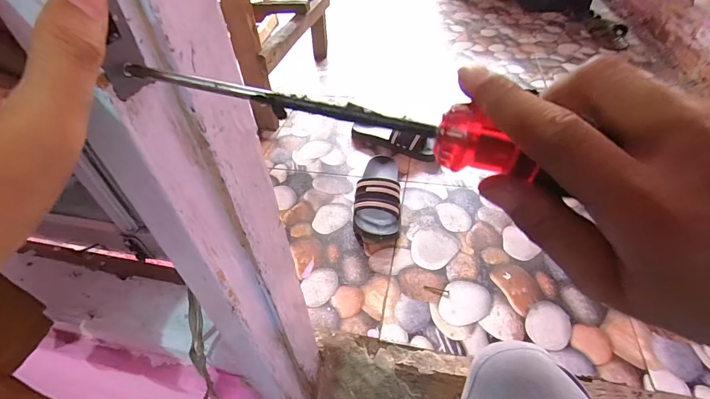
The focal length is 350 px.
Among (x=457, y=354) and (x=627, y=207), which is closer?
(x=627, y=207)

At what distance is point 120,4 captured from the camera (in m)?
0.163

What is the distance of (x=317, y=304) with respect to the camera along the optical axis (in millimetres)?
636

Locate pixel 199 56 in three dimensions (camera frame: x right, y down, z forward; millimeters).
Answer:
(-89, -82, 203)

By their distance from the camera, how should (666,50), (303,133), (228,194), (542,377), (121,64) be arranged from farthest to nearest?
(666,50) > (303,133) > (542,377) > (228,194) > (121,64)

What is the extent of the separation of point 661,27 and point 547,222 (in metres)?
1.621

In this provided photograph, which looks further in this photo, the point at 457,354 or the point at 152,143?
the point at 457,354

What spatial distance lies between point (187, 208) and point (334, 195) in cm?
61.6

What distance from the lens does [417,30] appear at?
1676 millimetres

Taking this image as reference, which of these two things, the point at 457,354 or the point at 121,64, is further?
the point at 457,354

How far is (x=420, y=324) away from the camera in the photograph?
1.960ft

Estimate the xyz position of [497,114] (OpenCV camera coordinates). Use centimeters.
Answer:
(5.4, -3.2, 13.3)

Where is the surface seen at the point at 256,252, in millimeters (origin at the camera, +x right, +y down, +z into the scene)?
(-84, 46, 301)

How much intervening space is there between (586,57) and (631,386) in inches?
45.38

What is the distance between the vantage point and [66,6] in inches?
5.32

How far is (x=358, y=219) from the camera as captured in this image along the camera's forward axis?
2.485ft

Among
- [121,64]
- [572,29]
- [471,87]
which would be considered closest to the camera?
[471,87]

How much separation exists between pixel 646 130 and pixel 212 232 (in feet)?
0.812

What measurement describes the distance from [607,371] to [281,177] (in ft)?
2.416

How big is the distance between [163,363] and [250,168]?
317 millimetres

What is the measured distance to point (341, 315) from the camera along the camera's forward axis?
61.8 cm

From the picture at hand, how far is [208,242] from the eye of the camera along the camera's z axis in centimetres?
25.2

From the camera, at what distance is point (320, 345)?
58.7 centimetres
